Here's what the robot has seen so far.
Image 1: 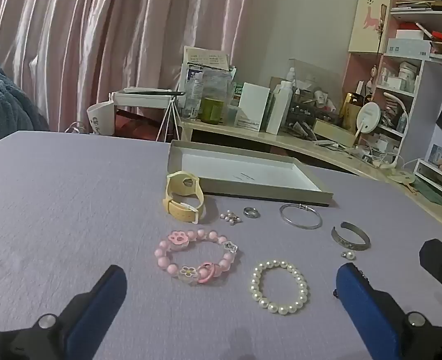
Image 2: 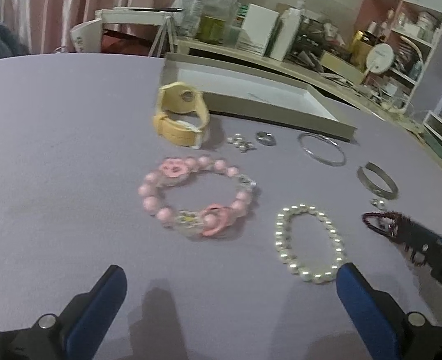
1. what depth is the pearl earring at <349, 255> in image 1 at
Maybe 298 mm.
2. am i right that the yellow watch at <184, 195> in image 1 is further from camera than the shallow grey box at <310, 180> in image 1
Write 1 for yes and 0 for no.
0
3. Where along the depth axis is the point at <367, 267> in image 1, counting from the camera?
286 mm.
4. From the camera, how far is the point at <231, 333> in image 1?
177 mm, roughly.
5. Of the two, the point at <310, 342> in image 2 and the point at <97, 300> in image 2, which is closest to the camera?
Closer: the point at <97, 300> in image 2
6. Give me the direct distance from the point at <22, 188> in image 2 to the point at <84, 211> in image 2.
62 mm or so.
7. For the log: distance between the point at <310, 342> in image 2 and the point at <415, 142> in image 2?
About 736 mm.
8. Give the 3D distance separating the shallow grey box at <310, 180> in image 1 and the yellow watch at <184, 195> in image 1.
About 286 mm apart.
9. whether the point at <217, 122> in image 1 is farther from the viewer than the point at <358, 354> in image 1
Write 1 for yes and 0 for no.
1
